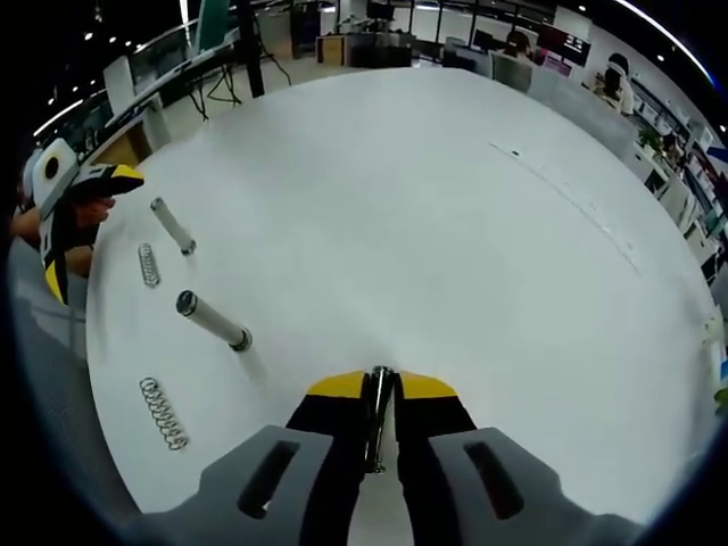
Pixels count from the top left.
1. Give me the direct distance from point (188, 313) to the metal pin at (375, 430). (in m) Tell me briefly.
The distance separating point (188, 313) and the metal pin at (375, 430) is roughly 0.100 m.
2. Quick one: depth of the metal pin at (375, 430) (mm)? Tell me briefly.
From where the picture was taken, the metal pin at (375, 430) is about 95 mm away.
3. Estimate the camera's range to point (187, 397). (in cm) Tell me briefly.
Point (187, 397) sits 10.2 cm from the camera.
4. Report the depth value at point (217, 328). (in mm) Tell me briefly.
Point (217, 328) is at a depth of 103 mm.
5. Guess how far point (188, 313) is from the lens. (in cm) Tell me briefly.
Point (188, 313) lies at roughly 8.1 cm from the camera.
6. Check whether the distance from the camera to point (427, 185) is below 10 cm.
nope
